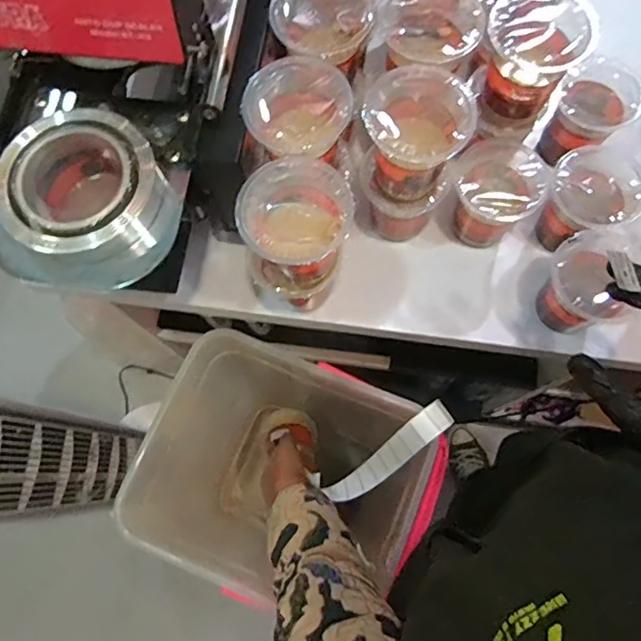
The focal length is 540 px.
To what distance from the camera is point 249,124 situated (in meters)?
0.45

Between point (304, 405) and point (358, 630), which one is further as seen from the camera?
point (304, 405)

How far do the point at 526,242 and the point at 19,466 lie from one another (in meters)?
0.68

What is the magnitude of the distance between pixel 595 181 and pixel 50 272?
509 mm

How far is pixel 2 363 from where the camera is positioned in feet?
5.92

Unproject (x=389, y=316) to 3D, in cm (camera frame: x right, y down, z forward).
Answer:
(7.8, -0.4, 61.0)

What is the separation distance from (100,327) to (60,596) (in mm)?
984

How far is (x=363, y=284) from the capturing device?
62.2 cm

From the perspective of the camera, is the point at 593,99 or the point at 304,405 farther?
the point at 304,405

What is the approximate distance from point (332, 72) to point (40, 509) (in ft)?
2.23

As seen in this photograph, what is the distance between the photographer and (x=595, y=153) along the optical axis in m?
0.55

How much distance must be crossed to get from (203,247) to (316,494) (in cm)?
31.6

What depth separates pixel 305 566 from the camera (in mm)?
512

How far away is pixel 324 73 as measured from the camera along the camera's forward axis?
462 millimetres

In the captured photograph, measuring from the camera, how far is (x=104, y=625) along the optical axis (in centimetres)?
164.4

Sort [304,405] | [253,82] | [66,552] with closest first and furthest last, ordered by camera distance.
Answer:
[253,82] → [304,405] → [66,552]

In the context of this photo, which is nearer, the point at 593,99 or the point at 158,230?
the point at 158,230

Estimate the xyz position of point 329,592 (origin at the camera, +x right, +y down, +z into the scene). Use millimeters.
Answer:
(8, 239, 474)

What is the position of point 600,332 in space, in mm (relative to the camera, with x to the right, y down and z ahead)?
(306, 13, 590)

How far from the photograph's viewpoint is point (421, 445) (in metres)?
0.62

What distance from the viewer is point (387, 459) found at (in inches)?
25.94

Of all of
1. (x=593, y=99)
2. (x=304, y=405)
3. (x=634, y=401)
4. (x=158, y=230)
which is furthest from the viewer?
(x=304, y=405)

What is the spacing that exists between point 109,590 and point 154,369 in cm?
81.2
